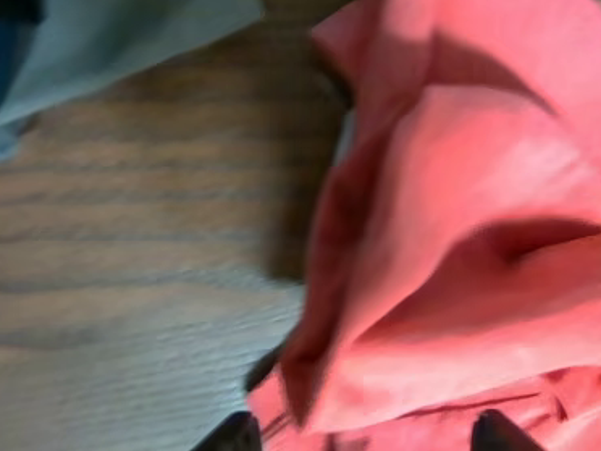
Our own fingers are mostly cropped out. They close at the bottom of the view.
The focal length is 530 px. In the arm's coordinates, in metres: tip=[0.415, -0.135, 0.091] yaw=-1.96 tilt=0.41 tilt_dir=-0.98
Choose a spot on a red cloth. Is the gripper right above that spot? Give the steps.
Red cloth: at (519, 293)
Where the gripper would land: (315, 339)
Gap right in the picture: about 0.060 m
Gap up in the picture: about 0.014 m
Picture right, in the arm's axes = (cos(yaw), sin(yaw)) = (cos(-1.96), sin(-1.96)) = (-0.379, -0.925)
Picture up, in the arm's axes = (-sin(yaw), cos(yaw)) = (0.925, -0.379)
Move = gap right * picture right + gap up * picture up = 0.060 * (-0.379, -0.925) + 0.014 * (0.925, -0.379) = (-0.010, -0.061) m
Goal = tip + move = (0.415, -0.135) + (-0.010, -0.061) = (0.405, -0.196) m
Distance to move = sqrt((-0.010)^2 + (-0.061)^2) = 0.062 m
Lined up (within 0.02 m)? 0.062 >= 0.02, so no
